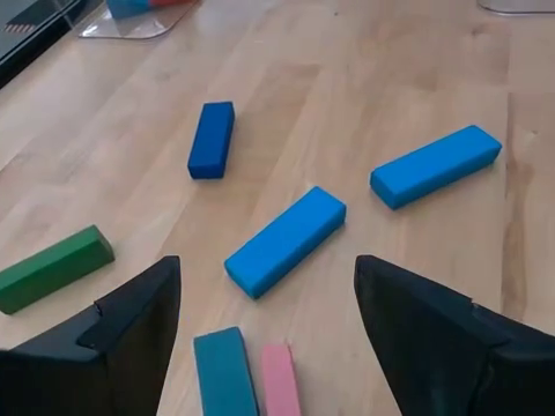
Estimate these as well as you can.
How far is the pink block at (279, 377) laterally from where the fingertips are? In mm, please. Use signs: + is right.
+11
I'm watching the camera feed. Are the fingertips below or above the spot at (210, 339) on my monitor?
above
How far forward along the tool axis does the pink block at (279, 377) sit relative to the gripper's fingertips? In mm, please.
29
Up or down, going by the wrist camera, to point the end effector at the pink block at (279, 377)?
down
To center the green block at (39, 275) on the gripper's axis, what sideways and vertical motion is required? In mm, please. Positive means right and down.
[-124, +57]
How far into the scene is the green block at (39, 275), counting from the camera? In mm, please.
224
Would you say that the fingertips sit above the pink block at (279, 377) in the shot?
yes
